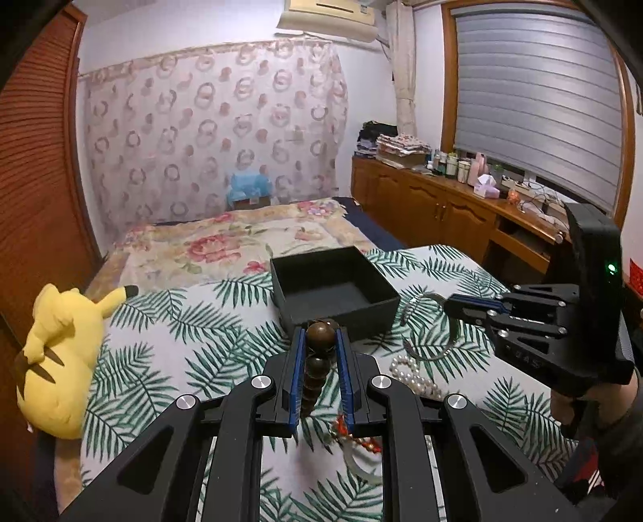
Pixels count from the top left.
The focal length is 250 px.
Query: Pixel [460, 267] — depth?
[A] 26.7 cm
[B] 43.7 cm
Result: B
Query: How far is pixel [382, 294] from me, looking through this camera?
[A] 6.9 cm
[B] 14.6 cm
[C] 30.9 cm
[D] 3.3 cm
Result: C
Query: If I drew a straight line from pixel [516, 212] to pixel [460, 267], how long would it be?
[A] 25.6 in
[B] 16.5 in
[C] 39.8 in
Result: C
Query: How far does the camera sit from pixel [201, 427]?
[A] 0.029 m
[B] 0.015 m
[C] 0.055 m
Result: C
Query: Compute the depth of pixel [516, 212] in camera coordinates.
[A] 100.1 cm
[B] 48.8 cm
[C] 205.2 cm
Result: A
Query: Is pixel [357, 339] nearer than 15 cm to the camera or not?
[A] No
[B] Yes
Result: A
